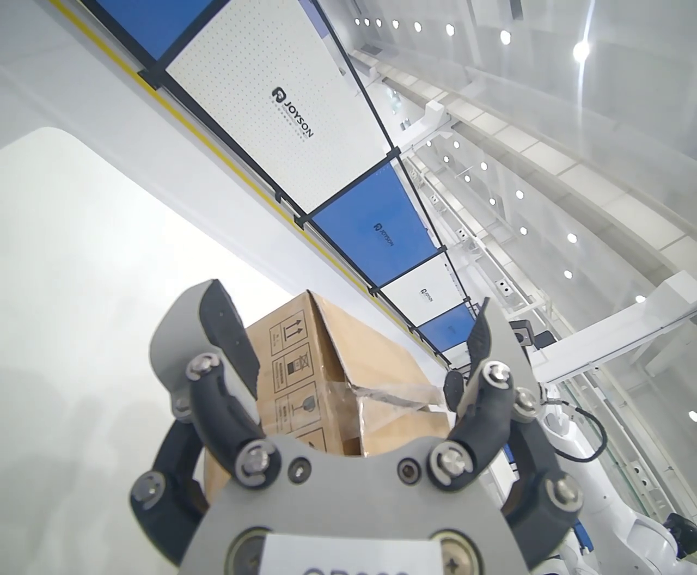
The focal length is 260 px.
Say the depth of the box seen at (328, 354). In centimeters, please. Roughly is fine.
25cm.
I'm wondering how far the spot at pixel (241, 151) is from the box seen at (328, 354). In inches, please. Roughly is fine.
93in.
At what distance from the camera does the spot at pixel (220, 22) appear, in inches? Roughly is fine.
59in.
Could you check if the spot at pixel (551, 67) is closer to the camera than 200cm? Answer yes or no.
No.
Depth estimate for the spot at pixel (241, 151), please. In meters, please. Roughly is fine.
2.08m.
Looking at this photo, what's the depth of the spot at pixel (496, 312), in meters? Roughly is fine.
0.11m.
